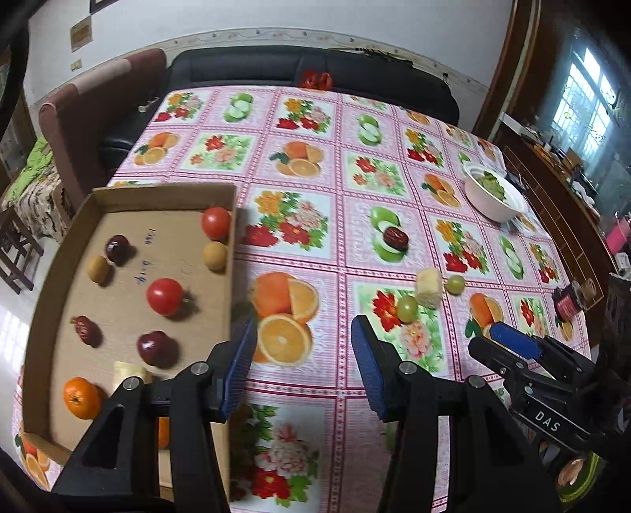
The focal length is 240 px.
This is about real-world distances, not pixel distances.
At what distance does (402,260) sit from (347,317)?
0.10m

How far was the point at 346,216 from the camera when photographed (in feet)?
0.96

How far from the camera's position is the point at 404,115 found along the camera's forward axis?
43.4 centimetres

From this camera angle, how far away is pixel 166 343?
0.523ft

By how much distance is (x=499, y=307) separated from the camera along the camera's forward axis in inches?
9.38

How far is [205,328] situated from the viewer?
0.616 feet

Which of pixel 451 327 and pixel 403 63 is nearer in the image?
pixel 451 327

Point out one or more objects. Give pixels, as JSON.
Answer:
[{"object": "cardboard tray", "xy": [59, 276]}]

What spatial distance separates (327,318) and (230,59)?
4.934 feet

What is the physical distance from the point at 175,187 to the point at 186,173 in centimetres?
7.9

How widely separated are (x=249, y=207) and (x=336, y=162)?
164 millimetres

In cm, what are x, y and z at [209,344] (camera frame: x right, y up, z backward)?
(-7.7, -7.0, -18.0)

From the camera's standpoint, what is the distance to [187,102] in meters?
0.37

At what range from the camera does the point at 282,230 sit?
26.8 centimetres

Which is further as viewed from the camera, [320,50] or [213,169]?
[320,50]

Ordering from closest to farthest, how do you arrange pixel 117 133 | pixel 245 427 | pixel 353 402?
pixel 245 427 → pixel 353 402 → pixel 117 133

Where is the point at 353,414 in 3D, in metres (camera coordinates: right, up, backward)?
(0.041, -0.125, -0.165)

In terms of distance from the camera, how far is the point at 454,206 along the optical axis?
1.110 ft
